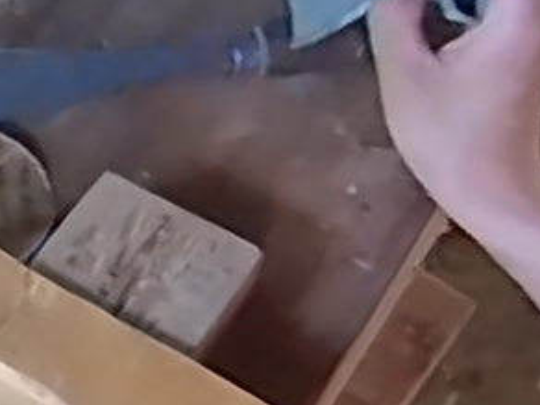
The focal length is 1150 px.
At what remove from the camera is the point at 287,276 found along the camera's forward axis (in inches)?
21.34

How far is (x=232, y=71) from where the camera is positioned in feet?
1.989

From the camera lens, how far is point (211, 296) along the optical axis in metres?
0.495

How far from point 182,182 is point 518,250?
16.1 cm

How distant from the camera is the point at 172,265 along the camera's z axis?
50.4 centimetres

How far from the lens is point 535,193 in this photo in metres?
0.539

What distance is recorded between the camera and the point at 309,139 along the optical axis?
0.589m

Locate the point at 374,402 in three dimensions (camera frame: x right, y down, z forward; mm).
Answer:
(56, 109, 630)

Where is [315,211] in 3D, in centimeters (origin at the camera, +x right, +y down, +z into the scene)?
(2.1, 0.5, 56.9)

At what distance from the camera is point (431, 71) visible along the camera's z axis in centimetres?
53.5

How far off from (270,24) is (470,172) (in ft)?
0.422

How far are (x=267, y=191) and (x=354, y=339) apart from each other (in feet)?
0.287

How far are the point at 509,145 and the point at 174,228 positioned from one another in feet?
0.502

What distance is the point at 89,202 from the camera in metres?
0.513

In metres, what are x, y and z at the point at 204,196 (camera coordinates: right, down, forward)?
(-0.033, -0.003, 0.569)

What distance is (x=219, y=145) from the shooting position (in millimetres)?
581
